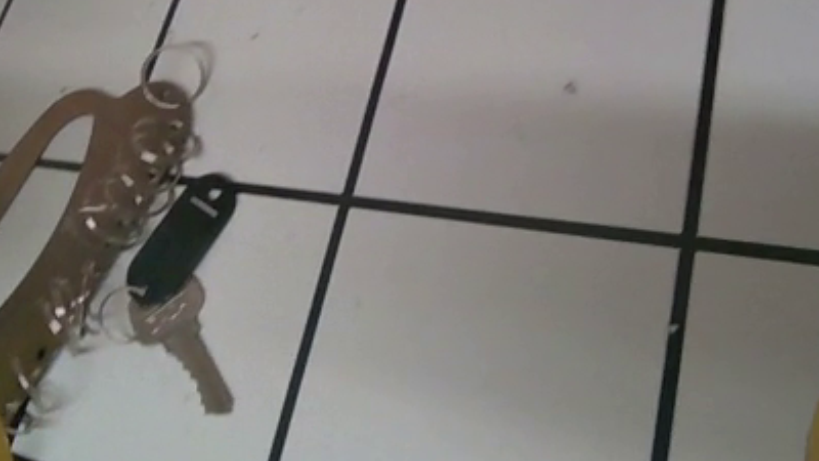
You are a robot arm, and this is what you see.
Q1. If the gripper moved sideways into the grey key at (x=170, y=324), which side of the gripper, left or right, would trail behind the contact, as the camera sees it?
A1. right

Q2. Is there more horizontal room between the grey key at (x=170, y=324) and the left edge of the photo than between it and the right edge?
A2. no

